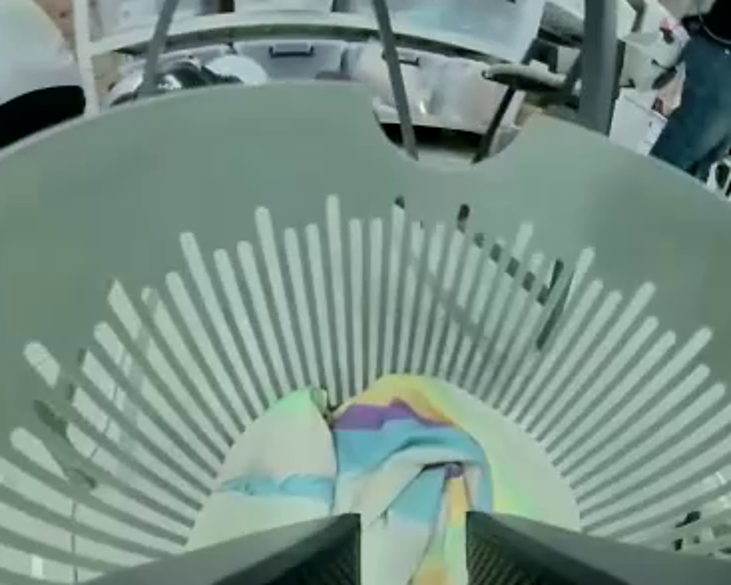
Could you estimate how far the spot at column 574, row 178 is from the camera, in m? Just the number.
0.151
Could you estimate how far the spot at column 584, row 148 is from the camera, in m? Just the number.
0.141
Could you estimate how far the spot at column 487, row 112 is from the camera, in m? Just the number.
1.378
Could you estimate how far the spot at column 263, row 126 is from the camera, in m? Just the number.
0.143
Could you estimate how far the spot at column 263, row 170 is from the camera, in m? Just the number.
0.150
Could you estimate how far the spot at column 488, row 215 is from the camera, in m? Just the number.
0.182
